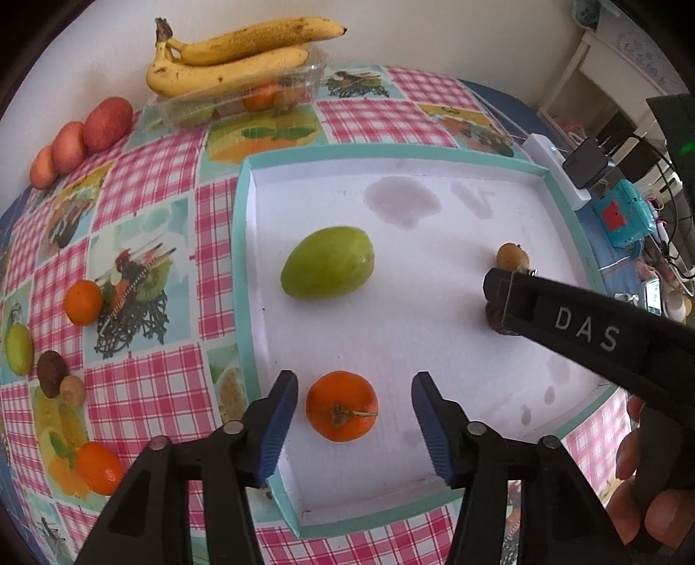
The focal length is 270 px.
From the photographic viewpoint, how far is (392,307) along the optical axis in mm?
161

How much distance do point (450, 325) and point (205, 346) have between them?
6.06 inches

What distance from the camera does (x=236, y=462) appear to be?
0.205 ft

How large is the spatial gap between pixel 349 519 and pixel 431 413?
0.278 feet

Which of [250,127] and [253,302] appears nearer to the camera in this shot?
[253,302]

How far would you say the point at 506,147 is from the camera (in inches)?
9.32

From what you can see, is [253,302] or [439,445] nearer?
[439,445]

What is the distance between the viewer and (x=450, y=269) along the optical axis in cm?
17.4

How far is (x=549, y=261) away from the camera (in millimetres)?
193

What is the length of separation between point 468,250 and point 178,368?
0.214 m

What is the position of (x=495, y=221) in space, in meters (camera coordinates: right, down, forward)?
(0.122, -0.072, 0.194)

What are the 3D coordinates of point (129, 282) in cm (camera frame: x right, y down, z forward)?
(-16.7, -1.7, 14.8)

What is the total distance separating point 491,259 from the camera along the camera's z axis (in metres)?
0.182

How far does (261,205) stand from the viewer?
0.560 feet

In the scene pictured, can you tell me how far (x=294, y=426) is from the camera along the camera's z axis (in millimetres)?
135

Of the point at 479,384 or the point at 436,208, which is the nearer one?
the point at 479,384

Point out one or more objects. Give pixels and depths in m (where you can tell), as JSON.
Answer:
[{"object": "pink checked tablecloth", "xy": [152, 383], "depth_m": 0.131}, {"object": "small green fruit", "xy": [18, 350]}, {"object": "white tray", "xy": [434, 347], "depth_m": 0.157}, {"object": "green mango", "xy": [328, 261], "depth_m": 0.128}, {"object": "tangerine", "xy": [341, 405], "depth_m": 0.113}, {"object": "clear plastic box", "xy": [243, 97]}]

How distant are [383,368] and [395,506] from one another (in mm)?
82
